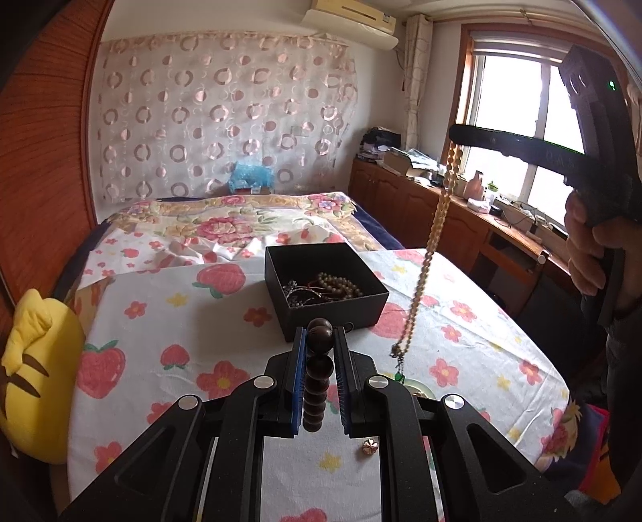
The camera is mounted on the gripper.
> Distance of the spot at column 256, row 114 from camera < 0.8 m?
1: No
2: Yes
1
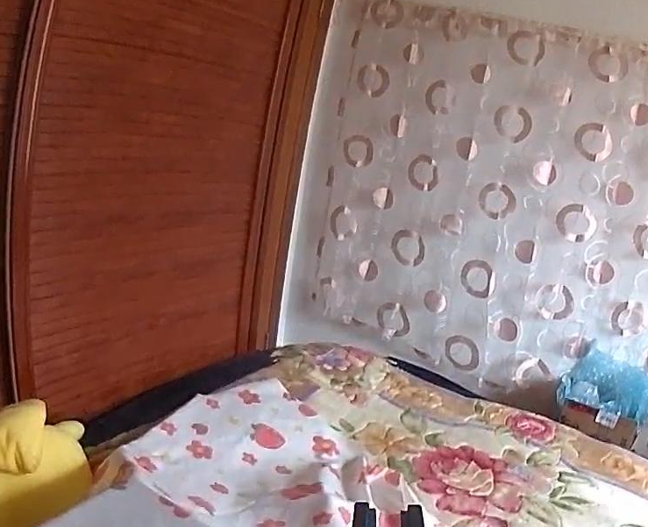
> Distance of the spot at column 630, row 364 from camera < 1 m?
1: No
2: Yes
1
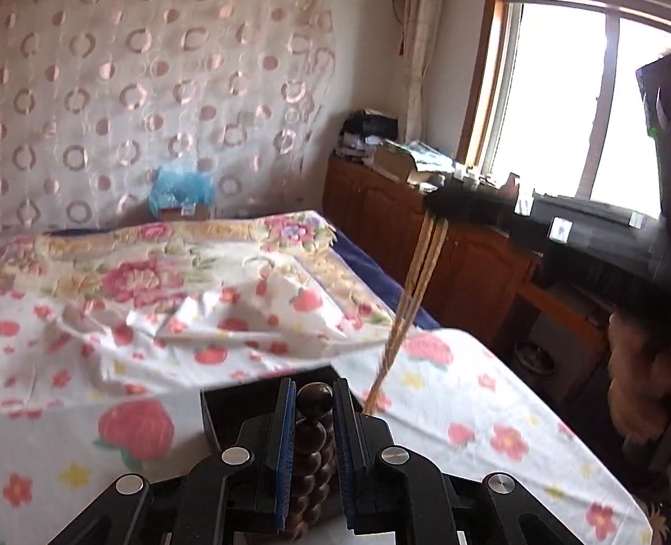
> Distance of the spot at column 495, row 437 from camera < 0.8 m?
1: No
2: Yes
2
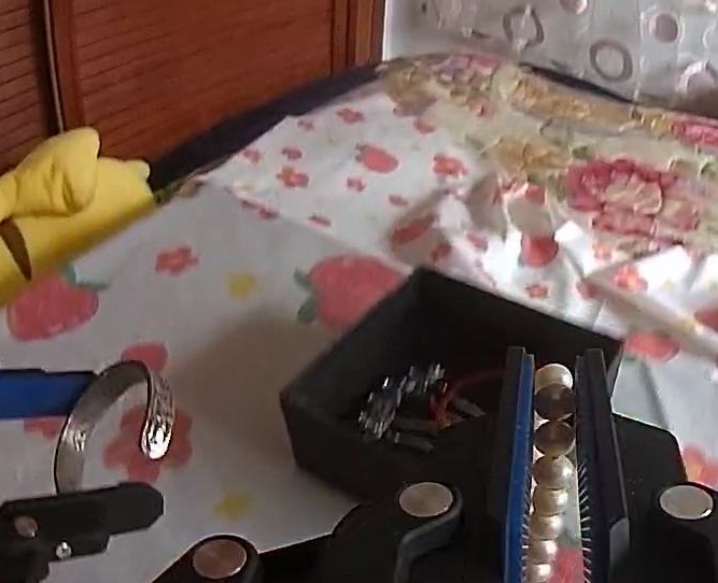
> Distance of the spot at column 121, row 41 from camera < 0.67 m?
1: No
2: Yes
1
